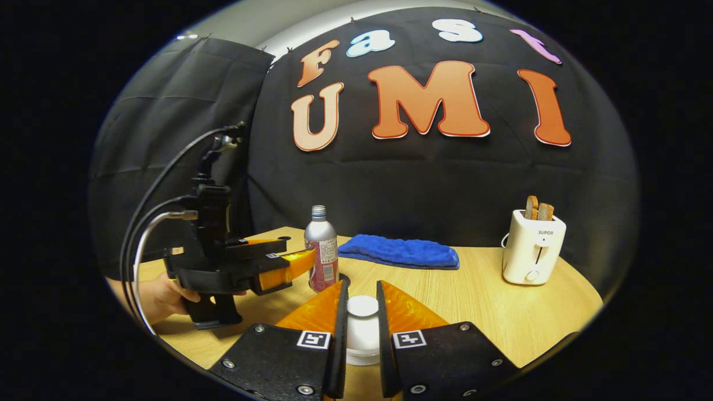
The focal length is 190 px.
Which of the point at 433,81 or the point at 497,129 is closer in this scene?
the point at 497,129

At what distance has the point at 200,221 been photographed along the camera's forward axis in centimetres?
12.7

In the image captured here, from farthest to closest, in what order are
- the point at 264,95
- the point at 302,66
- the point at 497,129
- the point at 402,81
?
1. the point at 264,95
2. the point at 302,66
3. the point at 402,81
4. the point at 497,129

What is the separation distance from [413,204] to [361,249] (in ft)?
0.769

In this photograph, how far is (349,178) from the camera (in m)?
0.700

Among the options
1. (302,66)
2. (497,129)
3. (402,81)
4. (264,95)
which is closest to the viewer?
(497,129)

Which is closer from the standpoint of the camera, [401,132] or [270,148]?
[401,132]

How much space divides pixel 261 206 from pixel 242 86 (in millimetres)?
971

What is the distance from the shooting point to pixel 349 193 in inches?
27.96

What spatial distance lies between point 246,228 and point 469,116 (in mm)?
1254

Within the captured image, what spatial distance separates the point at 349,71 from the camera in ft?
2.090

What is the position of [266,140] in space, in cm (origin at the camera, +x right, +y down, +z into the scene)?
(-51.9, -39.0, 93.0)

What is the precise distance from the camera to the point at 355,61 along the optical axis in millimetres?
614

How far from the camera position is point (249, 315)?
0.847 ft

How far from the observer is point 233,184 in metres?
0.909

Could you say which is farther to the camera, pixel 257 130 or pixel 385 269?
pixel 257 130

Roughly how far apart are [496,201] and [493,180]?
0.233 feet

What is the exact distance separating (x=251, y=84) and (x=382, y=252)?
1.455m

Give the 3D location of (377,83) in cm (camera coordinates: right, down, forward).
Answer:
(7.6, -50.5, 56.9)

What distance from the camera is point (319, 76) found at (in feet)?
2.407

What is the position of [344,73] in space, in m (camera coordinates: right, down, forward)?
(-0.057, -0.653, 0.652)

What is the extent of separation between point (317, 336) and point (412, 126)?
0.622 meters

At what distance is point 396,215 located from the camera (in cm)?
63.1
